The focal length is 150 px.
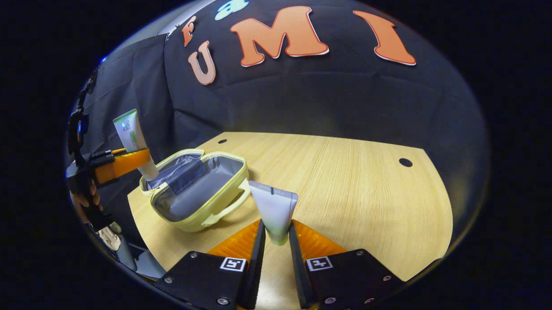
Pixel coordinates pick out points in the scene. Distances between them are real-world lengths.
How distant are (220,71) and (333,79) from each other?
0.498 metres

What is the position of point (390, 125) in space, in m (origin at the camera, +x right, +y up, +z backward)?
(0.397, 0.122, -0.368)

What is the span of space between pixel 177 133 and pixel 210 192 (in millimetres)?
862

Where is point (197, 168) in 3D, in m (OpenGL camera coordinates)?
(-0.254, -0.048, -0.412)

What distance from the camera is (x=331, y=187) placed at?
0.319 meters

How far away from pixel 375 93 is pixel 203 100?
0.856 meters

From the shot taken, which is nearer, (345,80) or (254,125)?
(345,80)

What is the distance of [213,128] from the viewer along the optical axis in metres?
0.863

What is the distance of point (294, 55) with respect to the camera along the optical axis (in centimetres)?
36.5

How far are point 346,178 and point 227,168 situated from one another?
353 mm

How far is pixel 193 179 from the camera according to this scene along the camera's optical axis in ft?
1.298

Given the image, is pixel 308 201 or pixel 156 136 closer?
pixel 308 201

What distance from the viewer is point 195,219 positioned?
0.711 feet

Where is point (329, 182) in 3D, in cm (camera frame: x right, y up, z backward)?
(13.4, -7.7, -33.6)

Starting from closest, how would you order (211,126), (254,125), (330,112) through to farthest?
(330,112)
(254,125)
(211,126)

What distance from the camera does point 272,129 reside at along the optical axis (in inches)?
25.75

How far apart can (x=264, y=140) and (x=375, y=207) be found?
1.686 feet

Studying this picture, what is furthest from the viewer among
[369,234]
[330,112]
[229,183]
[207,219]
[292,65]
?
[330,112]

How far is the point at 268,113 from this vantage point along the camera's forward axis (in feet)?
1.960

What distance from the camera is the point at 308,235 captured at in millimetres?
100

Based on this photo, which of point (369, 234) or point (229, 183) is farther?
point (229, 183)

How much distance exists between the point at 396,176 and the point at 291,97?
0.463 meters

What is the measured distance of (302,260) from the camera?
0.212 feet
